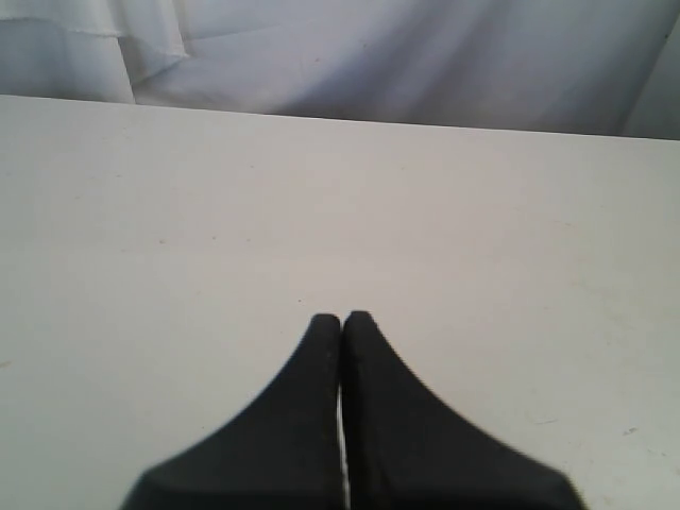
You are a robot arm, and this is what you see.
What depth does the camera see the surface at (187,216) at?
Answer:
47.8cm.
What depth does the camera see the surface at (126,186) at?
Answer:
51.7cm.
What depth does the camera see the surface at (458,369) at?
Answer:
34.7cm.
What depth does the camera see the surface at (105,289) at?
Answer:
39.3cm.
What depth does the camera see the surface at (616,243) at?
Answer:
47.5cm.
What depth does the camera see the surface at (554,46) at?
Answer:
80.6cm.
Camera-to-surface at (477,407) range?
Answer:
32.3cm.
